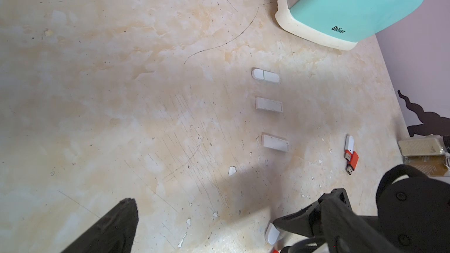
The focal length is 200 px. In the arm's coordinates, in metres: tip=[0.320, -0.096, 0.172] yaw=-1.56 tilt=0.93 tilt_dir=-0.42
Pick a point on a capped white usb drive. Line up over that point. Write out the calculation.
Capped white usb drive: at (265, 74)
Going straight down, the gripper lands at: (159, 190)
Offset right in the image ≈ 0.160 m
Offset up in the image ≈ 0.171 m
Image right, in the arm's axes = (cos(yaw), sin(yaw)) = (cos(-1.56), sin(-1.56)) = (0.011, -1.000)
Image up, in the arm's axes = (-sin(yaw), cos(yaw)) = (1.000, 0.011)
Move = offset right · image right + offset up · image up = 0.160 · (0.011, -1.000) + 0.171 · (1.000, 0.011) = (0.173, -0.158) m
Goal = tip + move = (0.320, -0.096) + (0.173, -0.158) = (0.493, -0.254) m
Length of the move = √(0.173² + (-0.158)²) = 0.234 m
Already lined up (within 0.02 m)? 0.234 ≥ 0.02, so no
